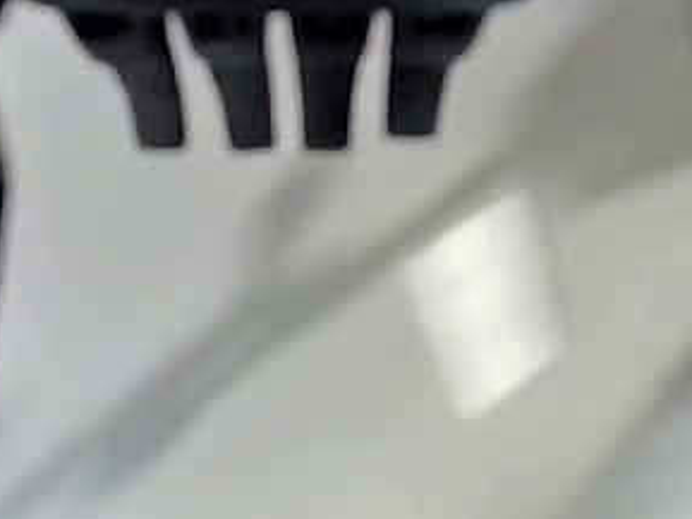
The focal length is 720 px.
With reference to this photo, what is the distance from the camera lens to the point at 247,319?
1.497ft

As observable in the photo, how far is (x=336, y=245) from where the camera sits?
471 mm

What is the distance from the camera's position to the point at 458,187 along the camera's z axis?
0.501m

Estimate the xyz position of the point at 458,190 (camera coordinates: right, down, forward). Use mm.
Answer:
(77, -49, 501)

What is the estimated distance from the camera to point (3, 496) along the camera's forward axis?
41.7 cm

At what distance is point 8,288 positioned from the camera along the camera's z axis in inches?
15.52

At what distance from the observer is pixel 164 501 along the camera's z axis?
0.457 m

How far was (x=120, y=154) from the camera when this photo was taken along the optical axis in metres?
0.402

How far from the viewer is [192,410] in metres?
0.454

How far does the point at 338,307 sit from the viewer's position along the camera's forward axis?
18.96 inches
